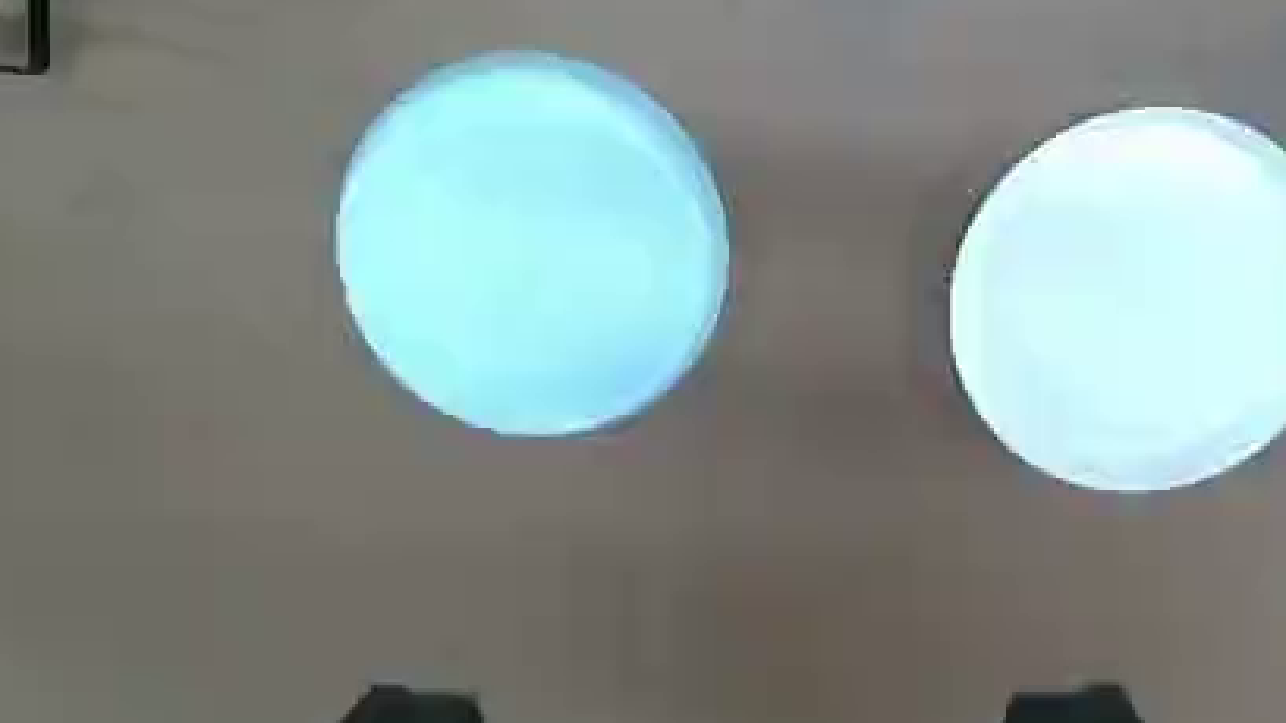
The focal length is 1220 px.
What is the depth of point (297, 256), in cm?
56.5
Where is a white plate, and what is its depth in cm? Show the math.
Position in the image: (1149, 284)
Edge pixels: (1147, 108), (1147, 488)
Size in the image = 488 - 108 = 380 px
Physical size ≈ 18.4 cm
Depth = focal length · physical size / size in the image = 1220 · 18.4 / 380 = 59.1 cm
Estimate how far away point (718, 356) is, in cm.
58.2
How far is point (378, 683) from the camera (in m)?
0.62
